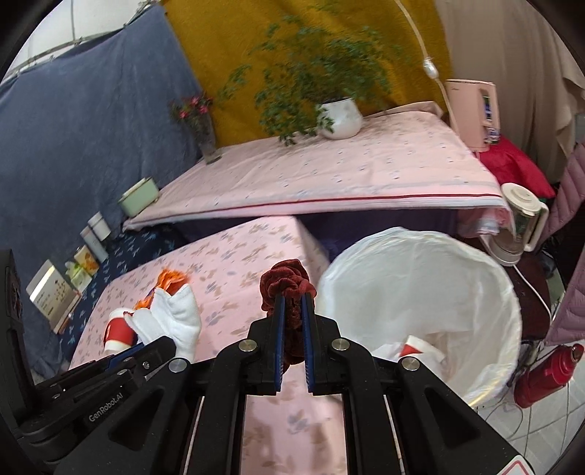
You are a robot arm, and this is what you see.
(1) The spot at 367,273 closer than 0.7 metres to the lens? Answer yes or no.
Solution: Yes.
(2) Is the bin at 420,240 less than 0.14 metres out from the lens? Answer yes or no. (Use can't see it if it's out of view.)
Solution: No.
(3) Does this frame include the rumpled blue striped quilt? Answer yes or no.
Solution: No.
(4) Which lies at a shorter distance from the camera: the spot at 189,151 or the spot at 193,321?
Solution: Comparing the spot at 189,151 and the spot at 193,321, the smaller distance from the camera belongs to the spot at 193,321.
